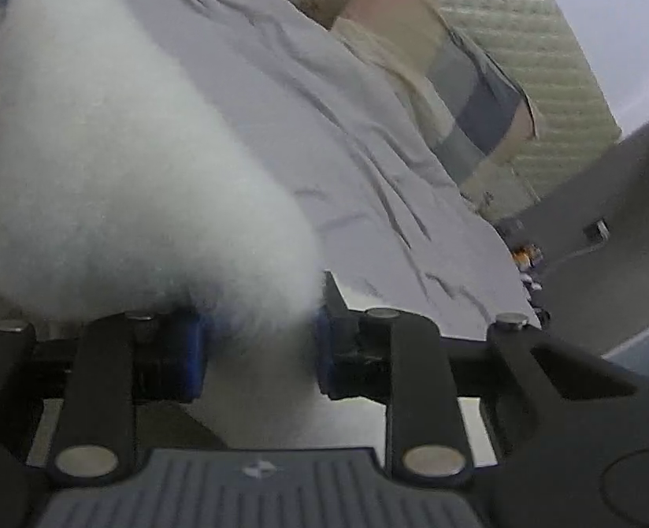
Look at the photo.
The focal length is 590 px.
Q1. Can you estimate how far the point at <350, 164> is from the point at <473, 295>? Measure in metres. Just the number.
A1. 0.38

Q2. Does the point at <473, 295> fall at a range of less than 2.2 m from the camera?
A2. Yes.

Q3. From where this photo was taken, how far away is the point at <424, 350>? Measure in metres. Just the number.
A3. 0.10

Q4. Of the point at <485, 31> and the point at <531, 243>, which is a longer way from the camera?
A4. point at <531, 243>

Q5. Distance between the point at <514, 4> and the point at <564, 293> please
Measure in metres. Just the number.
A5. 1.09

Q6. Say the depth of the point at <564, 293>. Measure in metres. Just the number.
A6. 1.99

